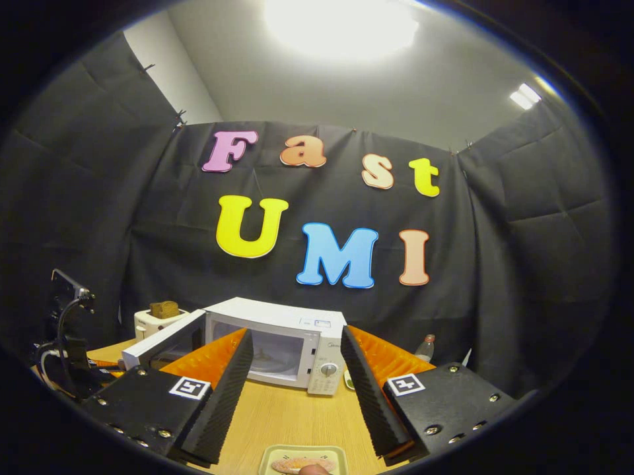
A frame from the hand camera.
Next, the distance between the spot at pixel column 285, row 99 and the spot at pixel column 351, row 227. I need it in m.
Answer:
2.039 m
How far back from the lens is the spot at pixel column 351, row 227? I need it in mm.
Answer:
916 mm
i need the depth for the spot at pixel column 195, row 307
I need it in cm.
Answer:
78.3 cm
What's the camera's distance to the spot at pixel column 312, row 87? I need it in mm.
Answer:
1696 mm
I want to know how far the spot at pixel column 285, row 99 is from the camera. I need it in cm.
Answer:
189.8 cm
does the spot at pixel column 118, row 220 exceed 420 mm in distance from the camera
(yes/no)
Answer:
Yes
